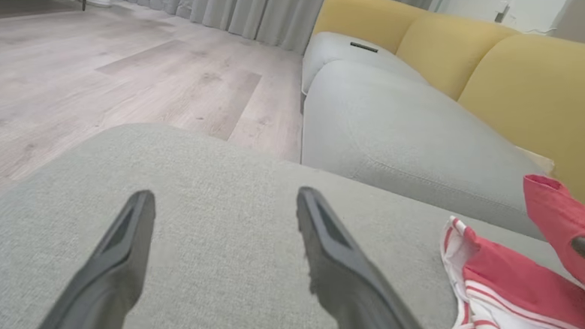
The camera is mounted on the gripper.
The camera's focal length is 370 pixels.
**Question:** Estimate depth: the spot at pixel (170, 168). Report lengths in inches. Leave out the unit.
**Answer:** 15.2

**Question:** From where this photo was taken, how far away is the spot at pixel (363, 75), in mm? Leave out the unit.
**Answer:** 1347

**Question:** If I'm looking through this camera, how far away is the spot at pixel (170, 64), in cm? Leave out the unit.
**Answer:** 202.2

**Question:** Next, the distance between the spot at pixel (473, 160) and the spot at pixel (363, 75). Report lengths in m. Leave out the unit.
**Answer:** 0.605

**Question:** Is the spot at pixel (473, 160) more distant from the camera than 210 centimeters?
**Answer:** nope

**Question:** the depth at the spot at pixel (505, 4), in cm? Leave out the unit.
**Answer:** 228.3

